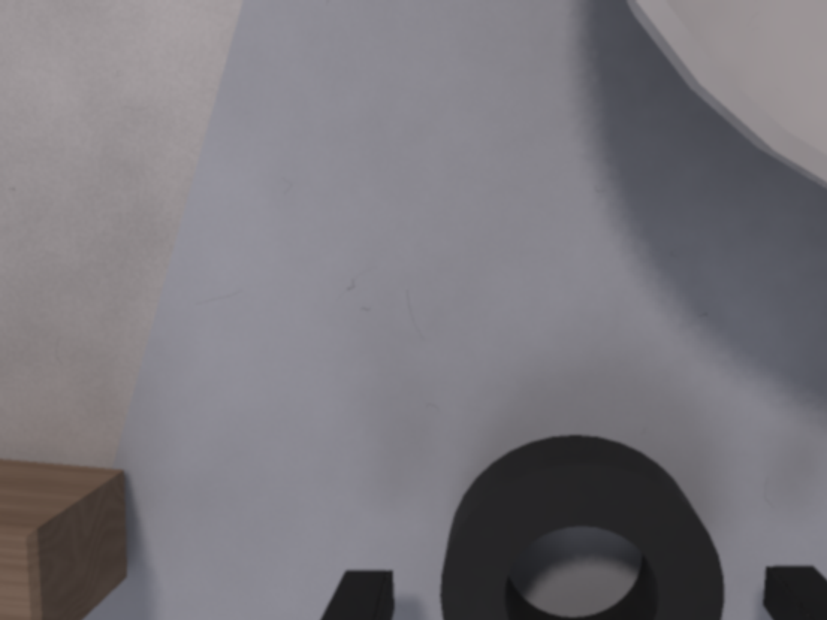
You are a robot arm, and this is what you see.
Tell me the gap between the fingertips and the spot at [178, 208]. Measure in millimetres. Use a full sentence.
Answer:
Distance from the claw tips to the spot at [178, 208] is estimated at 119 mm.
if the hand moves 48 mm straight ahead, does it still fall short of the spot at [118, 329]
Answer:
No
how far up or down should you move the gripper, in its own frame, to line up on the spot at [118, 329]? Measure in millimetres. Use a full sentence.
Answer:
For the arm to point straight at the spot at [118, 329], its up/down shift in the gripper's own frame is 51 mm up.
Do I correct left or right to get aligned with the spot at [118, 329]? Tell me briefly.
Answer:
Measured against the claw, the spot at [118, 329] lies left.
